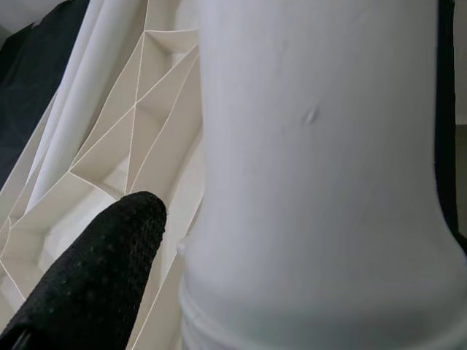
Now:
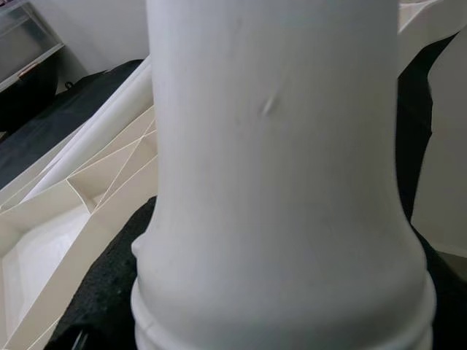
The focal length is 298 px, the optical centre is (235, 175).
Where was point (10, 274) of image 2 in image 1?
hidden
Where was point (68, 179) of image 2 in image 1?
[71, 171]
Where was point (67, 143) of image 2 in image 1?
[42, 128]
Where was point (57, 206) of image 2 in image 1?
[69, 200]
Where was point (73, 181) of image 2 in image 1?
[77, 171]
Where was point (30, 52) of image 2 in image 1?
out of view
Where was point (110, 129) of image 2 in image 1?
[86, 100]
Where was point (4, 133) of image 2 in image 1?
out of view
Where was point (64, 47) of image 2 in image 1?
out of view
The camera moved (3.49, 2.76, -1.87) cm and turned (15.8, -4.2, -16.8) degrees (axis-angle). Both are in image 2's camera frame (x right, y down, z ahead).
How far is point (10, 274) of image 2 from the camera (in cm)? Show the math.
Match in image 1: hidden, so can't triangulate
Estimated depth ≈ 28.6 cm
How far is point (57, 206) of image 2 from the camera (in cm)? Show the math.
Match in image 1: (69, 200)
Lens distortion: small
Corrected for the turn = (69, 200) rotated by (-15.8, 4.2, 16.8) degrees = (78, 235)
Disparity in y = 235 - 206 = 29 px
Pixels from centre = 235 - 175 = 60 px
Depth = (focal length * move down - pixels from centre * move ahead) / disparity = (298 * 2.76 - 60 * (-1.87)) / 29 = (822.48 - (-112.2)) / 29 = 934.68 / 29 = 32.2 cm
